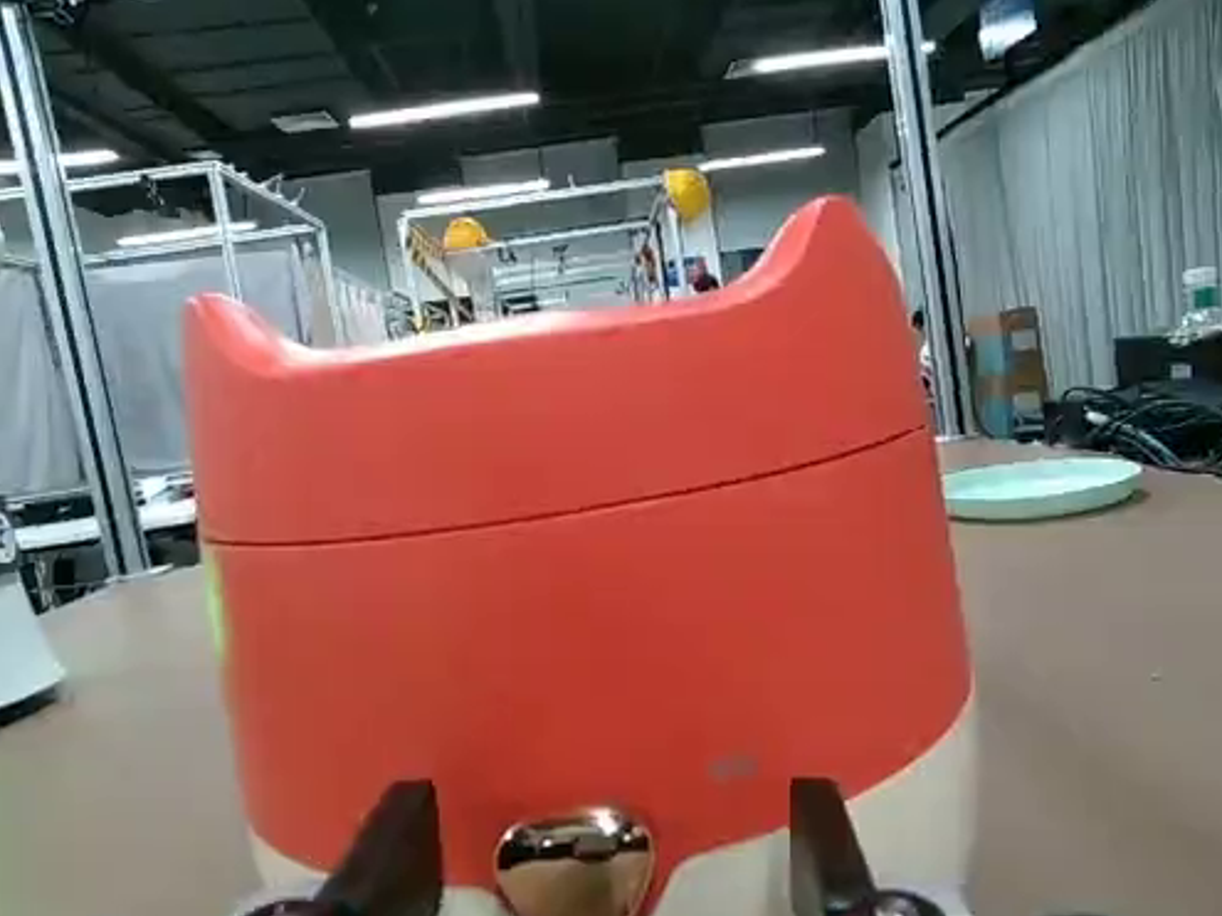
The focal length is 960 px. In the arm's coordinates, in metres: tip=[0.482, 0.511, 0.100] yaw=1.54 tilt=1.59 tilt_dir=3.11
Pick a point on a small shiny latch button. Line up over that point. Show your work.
Small shiny latch button: pixel (576, 875)
Where the gripper would land: (619, 808)
Gap right in the picture ≈ -0.009 m
Gap up in the picture ≈ -0.002 m
Picture right, in the arm's axes = (cos(yaw), sin(yaw)) = (cos(1.54), sin(1.54)) = (0.031, 1.000)
Picture up, in the arm's axes = (-sin(yaw), cos(yaw)) = (-1.000, 0.031)
Move = gap right · picture right + gap up · picture up = -0.009 · (0.031, 1.000) + (-0.002) · (-1.000, 0.031) = (0.002, -0.009) m
New position = tip + move = (0.482, 0.511) + (0.002, -0.009) = (0.484, 0.502) m
Distance to move = √(0.002² + (-0.009)²) = 0.009 m
Lined up already (within 0.02 m)? 0.009 < 0.02, so yes
